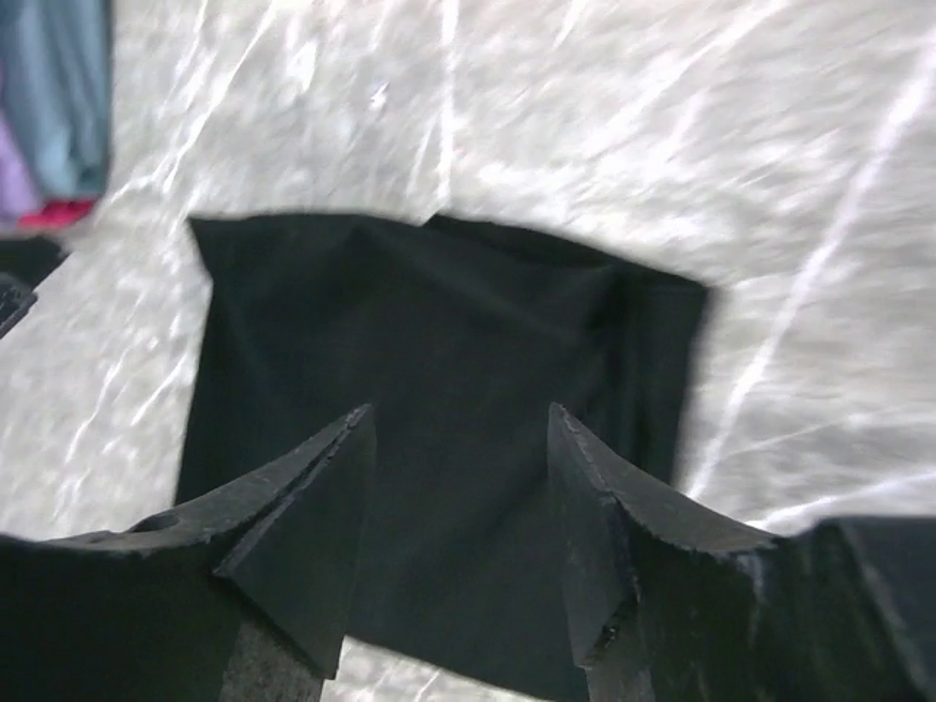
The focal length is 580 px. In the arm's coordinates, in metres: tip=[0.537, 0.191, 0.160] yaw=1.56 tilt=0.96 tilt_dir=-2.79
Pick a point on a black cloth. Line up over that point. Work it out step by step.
Black cloth: at (449, 322)
Going straight down, the gripper lands at: (596, 388)
Gap right in the image ≈ -0.078 m
Gap up in the image ≈ 0.031 m
Image right, in the arm's axes = (cos(yaw), sin(yaw)) = (cos(1.56), sin(1.56)) = (0.011, 1.000)
Image up, in the arm's axes = (-sin(yaw), cos(yaw)) = (-1.000, 0.011)
Move = gap right · image right + gap up · image up = -0.078 · (0.011, 1.000) + 0.031 · (-1.000, 0.011) = (-0.032, -0.078) m
New position = tip + move = (0.537, 0.191) + (-0.032, -0.078) = (0.505, 0.113) m
Distance to move = √((-0.032)² + (-0.078)²) = 0.084 m
Lined up to begin with (within 0.02 m)? 0.084 ≥ 0.02, so no
